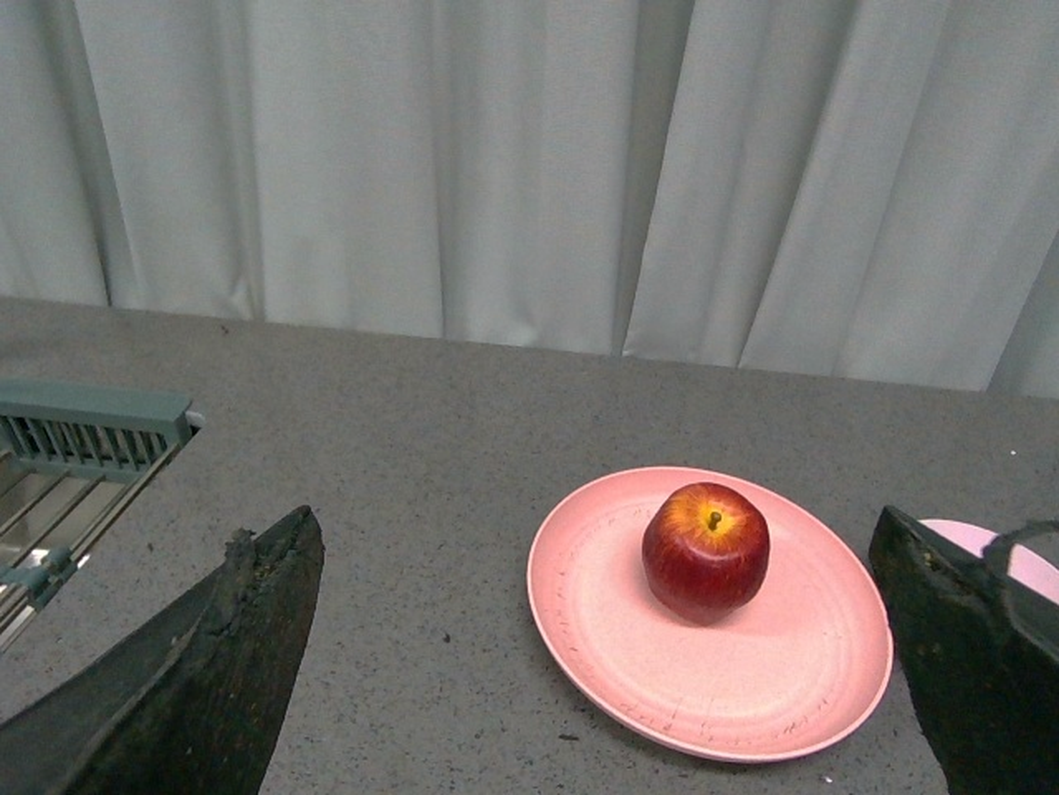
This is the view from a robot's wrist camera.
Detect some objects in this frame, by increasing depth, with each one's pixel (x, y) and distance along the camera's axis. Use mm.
1. red apple: [705, 549]; 391 mm
2. pink plate: [796, 671]; 402 mm
3. pink plate: [1026, 567]; 437 mm
4. gray curtain: [869, 189]; 596 mm
5. green dish rack: [73, 457]; 648 mm

